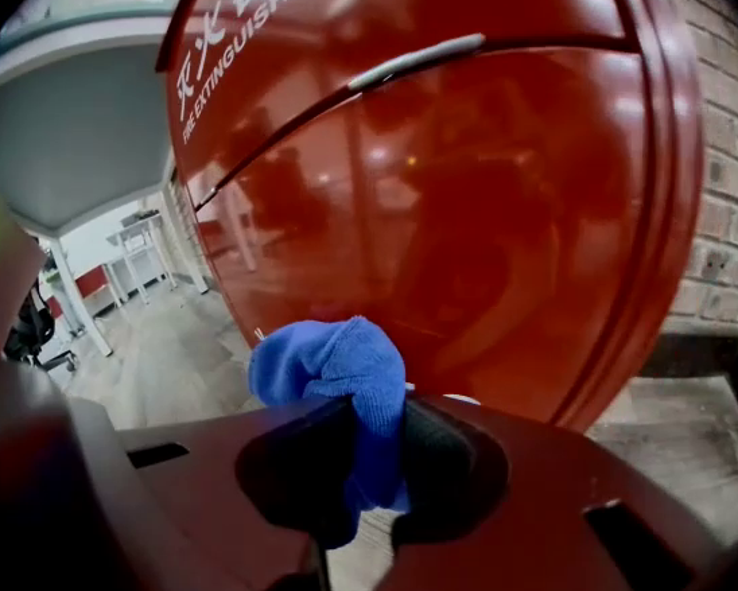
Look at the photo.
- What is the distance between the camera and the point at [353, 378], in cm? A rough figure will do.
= 9
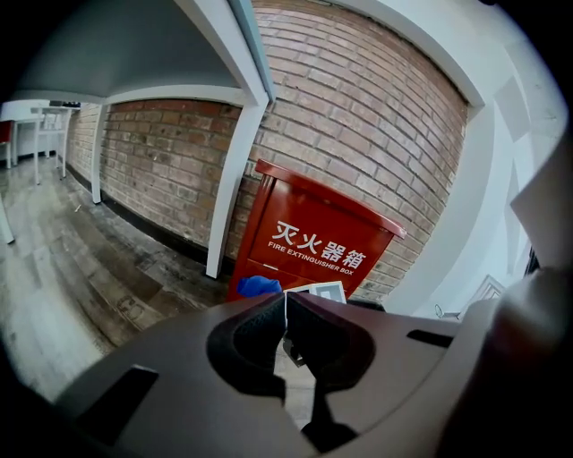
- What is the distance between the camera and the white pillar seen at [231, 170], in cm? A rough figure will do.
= 38
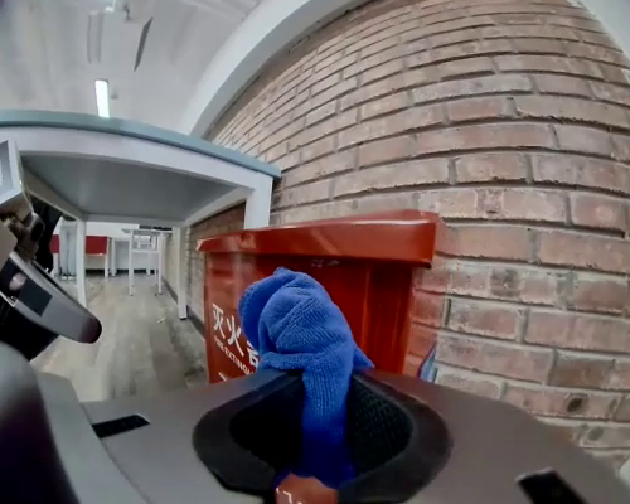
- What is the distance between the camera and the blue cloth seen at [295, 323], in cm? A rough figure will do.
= 9
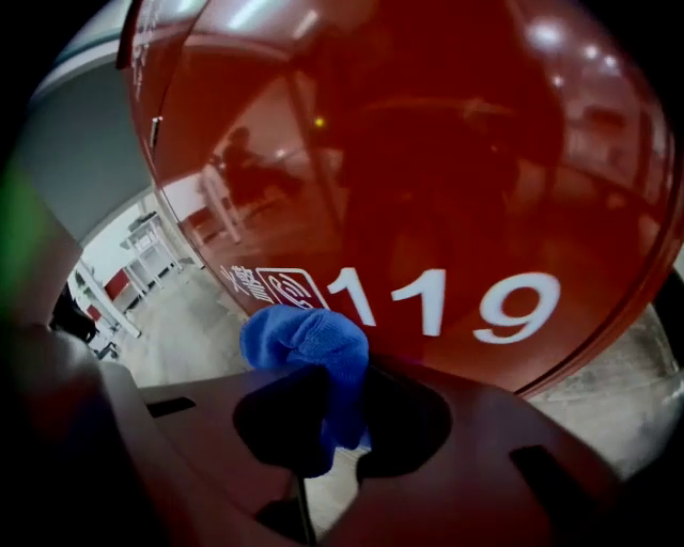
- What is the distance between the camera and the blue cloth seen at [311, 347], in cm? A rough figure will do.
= 9
